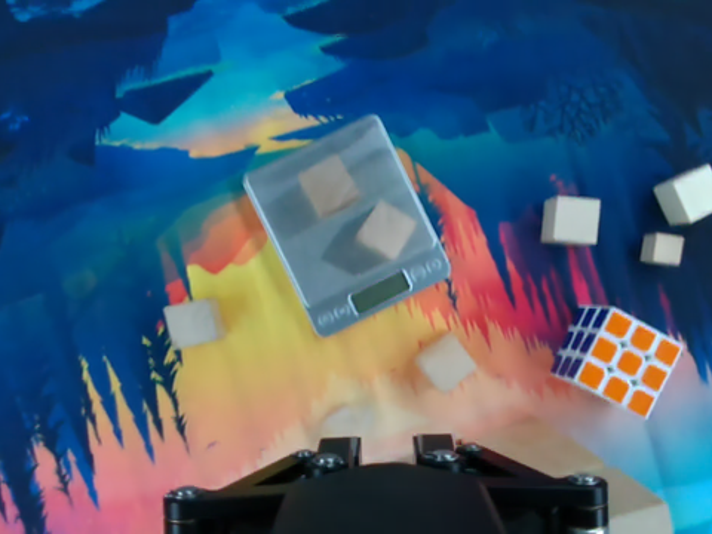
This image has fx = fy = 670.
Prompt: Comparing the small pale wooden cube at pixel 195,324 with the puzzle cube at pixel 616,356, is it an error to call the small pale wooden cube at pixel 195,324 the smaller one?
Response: no

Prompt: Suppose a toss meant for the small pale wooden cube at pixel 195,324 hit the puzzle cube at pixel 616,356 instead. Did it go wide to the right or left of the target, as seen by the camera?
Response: right

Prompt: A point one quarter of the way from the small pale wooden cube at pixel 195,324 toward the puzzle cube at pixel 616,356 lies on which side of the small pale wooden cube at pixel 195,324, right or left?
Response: right

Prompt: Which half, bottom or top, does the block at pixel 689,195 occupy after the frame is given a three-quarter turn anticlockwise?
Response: bottom

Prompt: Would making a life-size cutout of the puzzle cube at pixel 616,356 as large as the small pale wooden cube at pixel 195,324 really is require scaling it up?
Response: no

